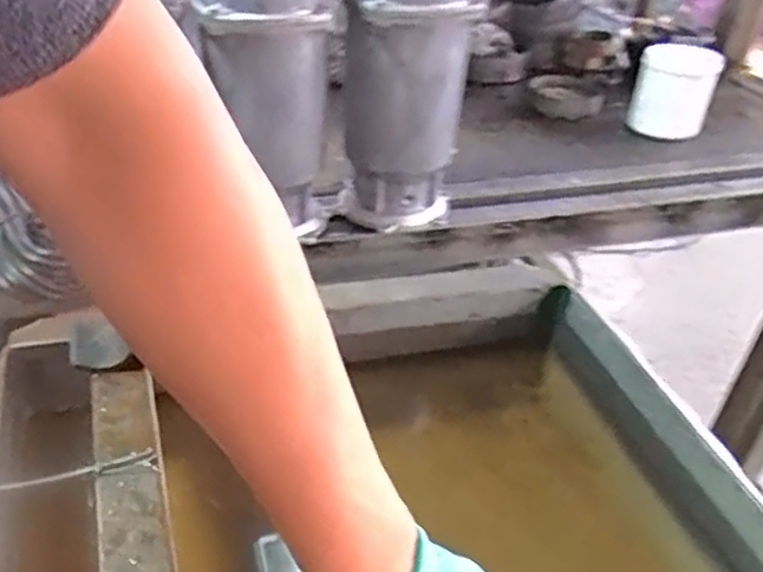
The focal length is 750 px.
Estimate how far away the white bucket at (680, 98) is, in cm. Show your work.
Opposite edges: (687, 44), (662, 140)
Physical size ≈ 14.0 cm
Size in the image = sqrt((687 - 662)^2 + (140 - 44)^2) = 99 px
Depth = focal length * physical size / size in the image = 750 * 14.0 / 99 = 106.1 cm
